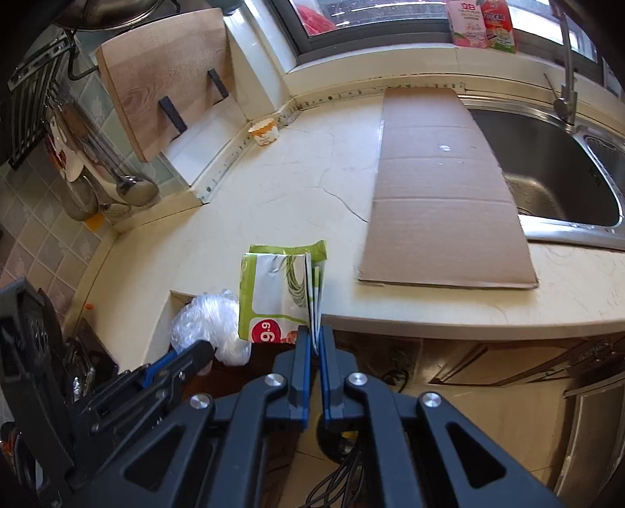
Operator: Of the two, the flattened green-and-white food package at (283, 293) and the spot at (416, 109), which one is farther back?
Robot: Farther: the spot at (416, 109)
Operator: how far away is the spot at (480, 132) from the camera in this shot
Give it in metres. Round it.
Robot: Roughly 0.25 metres from the viewpoint.
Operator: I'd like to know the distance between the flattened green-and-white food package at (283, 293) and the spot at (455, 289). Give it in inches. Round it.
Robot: I'd say 5 inches.
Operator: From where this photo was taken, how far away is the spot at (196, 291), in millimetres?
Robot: 277 millimetres.
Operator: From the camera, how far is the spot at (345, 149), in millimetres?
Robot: Roughly 337 millimetres.
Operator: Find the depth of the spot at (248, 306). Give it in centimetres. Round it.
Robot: Close to 13 centimetres.
